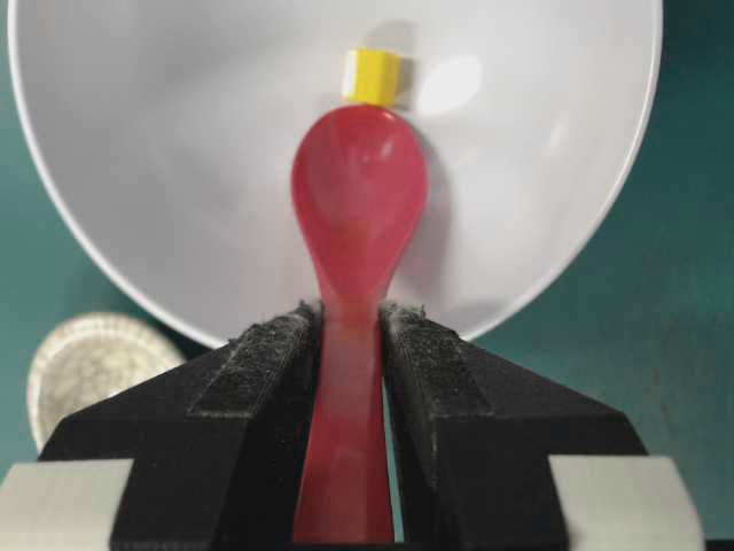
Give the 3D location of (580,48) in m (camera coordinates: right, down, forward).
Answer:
(0.055, -0.060, 0.188)

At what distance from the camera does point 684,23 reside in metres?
0.220

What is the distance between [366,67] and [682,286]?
12.1 centimetres

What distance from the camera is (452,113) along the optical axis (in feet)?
0.724

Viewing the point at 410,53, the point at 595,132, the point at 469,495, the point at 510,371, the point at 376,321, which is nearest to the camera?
the point at 469,495

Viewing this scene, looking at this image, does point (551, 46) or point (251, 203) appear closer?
point (551, 46)

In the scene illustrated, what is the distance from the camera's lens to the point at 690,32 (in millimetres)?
220

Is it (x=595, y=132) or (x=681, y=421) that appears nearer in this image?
(x=595, y=132)

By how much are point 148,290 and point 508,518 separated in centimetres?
14.2

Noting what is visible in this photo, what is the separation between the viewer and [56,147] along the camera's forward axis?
0.189m

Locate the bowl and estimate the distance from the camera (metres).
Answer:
(173, 172), 0.217 metres

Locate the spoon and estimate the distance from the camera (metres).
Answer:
(358, 207), 0.206 metres

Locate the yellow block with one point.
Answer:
(373, 77)

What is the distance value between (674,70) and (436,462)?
0.605 ft

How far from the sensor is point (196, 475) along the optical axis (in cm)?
7.7

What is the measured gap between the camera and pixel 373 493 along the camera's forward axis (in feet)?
0.393

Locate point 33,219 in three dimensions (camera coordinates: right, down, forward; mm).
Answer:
(-118, -24, 268)

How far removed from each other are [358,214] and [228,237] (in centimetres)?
4.2

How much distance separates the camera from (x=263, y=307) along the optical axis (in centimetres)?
20.8

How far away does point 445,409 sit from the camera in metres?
0.086
